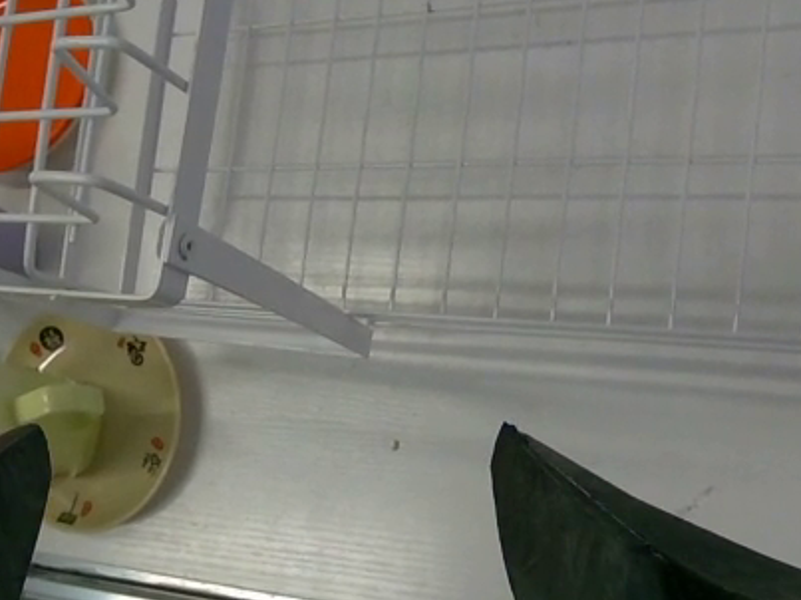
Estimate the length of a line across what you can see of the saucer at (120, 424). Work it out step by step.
Actual span ≈ 13.3 cm
Edges: (83, 325), (130, 518)
Apparent span = √((130 − 83)² + (518 − 325)²) = 199 px
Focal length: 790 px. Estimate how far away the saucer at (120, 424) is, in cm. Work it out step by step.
Depth = focal length × actual span / apparent span = 790 × 13.3 / 199 = 52.8 cm
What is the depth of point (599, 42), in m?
0.418
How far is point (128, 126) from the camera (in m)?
0.533
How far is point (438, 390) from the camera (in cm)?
43.6
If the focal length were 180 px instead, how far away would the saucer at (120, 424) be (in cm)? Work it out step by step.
Depth = focal length × actual span / apparent span = 180 × 13.3 / 199 = 12.0 cm
